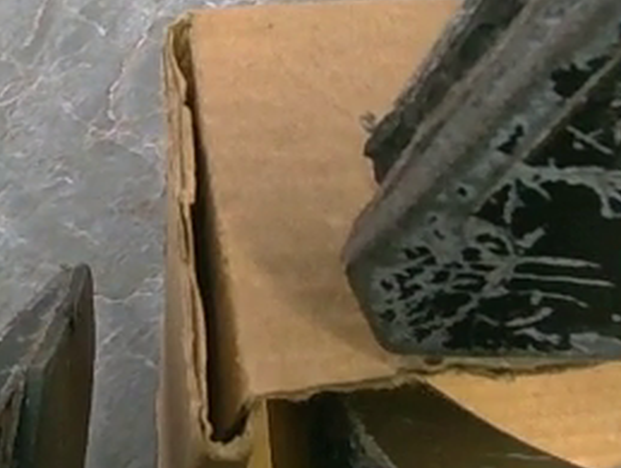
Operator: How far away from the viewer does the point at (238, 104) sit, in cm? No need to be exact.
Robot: about 10 cm
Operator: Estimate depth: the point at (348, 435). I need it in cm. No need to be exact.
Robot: about 9 cm
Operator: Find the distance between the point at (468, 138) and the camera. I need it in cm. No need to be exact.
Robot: about 7 cm
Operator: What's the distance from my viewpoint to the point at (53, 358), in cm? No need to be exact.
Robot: about 10 cm
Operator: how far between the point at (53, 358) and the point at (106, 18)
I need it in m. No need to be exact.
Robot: about 0.13 m
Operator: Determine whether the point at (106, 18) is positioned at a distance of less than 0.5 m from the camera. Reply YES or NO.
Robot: YES
